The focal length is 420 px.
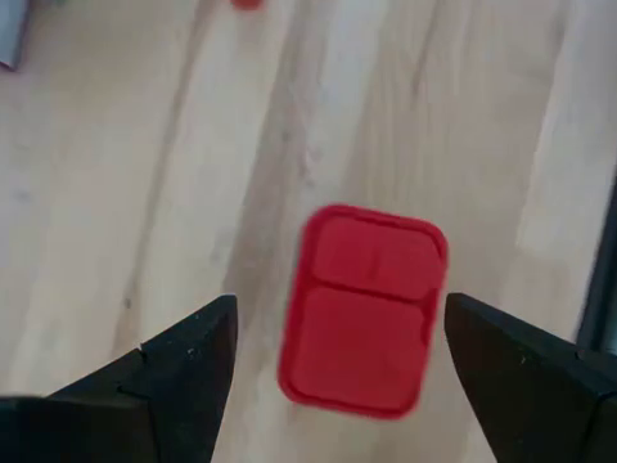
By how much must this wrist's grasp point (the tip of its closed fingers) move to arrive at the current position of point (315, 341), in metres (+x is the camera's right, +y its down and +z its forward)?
(-0.006, 0.013, 0.017)

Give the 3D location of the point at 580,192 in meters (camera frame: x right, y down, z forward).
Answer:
(0.141, -0.020, 0.217)

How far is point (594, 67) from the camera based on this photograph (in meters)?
0.218

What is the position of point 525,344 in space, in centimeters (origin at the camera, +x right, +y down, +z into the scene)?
(3.9, 2.0, 7.5)

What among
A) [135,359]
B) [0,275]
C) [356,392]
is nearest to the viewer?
[135,359]

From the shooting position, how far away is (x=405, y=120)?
0.700ft

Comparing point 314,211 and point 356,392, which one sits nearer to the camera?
point 356,392

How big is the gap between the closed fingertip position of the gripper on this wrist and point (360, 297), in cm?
1.9

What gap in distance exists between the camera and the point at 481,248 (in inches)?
8.45

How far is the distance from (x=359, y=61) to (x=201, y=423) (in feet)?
0.617

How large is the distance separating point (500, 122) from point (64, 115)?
22.2cm

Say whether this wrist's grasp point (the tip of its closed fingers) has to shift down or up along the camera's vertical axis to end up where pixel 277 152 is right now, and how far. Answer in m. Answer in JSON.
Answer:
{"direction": "up", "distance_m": 0.060}

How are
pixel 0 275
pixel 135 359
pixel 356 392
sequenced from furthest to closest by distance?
pixel 0 275 > pixel 356 392 > pixel 135 359

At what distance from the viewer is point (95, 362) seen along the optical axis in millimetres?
206

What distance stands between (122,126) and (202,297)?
95 millimetres

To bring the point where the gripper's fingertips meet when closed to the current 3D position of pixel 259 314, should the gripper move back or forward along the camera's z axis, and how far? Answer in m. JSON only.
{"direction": "forward", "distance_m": 0.100}

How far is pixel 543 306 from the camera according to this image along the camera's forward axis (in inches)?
8.50

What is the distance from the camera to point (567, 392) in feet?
0.211

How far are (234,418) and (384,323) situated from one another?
0.399 ft

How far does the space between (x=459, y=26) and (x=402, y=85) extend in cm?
4.3

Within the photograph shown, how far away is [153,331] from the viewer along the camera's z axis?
0.680ft

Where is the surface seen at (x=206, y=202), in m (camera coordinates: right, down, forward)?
(-0.052, -0.015, 0.209)

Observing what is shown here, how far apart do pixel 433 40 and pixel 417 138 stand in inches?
2.01

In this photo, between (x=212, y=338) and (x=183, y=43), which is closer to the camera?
(x=212, y=338)

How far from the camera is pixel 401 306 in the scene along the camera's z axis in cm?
12.7

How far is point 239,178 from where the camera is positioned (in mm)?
210

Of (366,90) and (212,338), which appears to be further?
(366,90)
